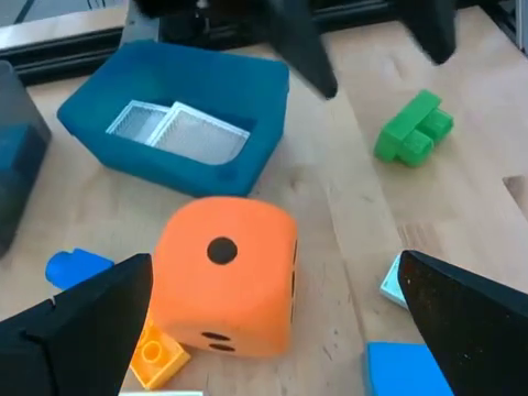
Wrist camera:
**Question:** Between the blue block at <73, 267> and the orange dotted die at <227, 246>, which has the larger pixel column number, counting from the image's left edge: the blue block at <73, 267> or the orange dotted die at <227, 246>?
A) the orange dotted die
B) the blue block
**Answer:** A)

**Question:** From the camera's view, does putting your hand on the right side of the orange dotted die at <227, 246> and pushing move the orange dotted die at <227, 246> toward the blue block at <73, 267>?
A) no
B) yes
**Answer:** B)

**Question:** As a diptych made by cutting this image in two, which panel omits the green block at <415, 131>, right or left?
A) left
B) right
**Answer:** A)

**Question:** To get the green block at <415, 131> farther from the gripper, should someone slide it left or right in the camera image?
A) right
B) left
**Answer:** A)

